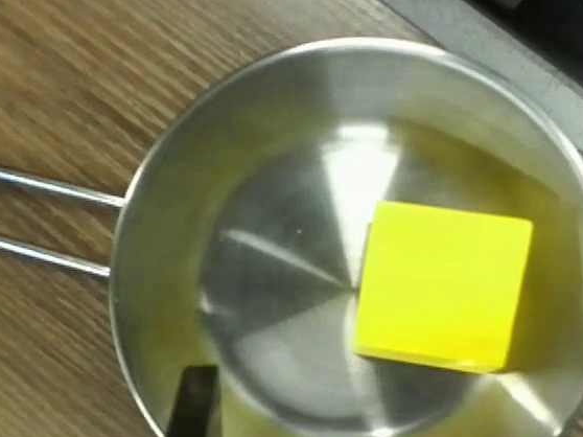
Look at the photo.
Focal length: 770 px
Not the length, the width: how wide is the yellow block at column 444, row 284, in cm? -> 4.2
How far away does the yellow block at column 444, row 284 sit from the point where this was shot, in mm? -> 203
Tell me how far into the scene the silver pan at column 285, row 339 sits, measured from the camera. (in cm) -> 23.5
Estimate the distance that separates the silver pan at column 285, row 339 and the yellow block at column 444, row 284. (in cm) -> 5.5
